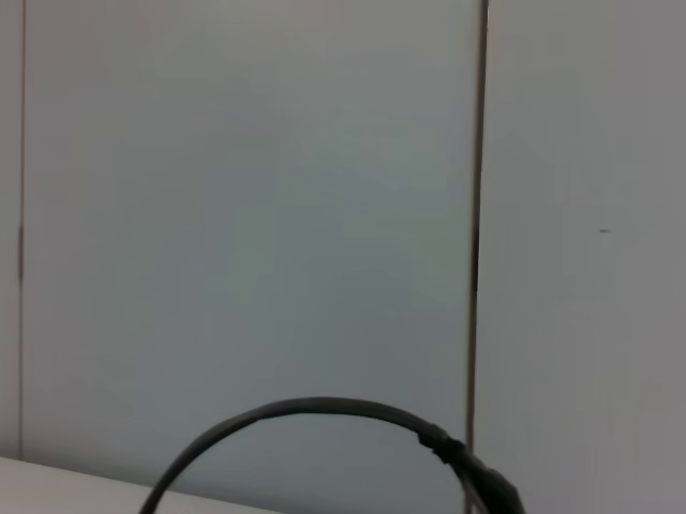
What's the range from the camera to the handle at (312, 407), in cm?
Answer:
~46.8 cm
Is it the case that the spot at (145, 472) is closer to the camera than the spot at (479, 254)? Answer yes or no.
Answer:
No
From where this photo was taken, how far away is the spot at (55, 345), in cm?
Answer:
~54.7 cm
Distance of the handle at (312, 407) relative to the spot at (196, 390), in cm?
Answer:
~9.7 cm
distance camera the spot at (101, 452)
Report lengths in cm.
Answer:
~53.7 cm
